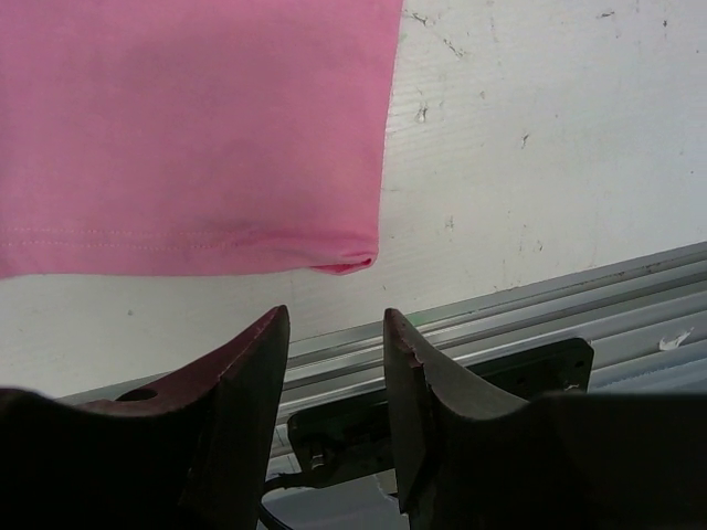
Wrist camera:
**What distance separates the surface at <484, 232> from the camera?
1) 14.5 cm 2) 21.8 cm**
2

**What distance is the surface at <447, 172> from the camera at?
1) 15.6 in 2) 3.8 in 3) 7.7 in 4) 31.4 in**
3

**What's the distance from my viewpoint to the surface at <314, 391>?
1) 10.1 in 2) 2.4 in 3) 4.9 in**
1

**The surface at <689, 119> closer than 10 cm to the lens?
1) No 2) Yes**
1

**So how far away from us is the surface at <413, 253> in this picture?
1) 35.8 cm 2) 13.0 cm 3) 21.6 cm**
3

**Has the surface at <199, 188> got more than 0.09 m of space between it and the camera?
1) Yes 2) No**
1

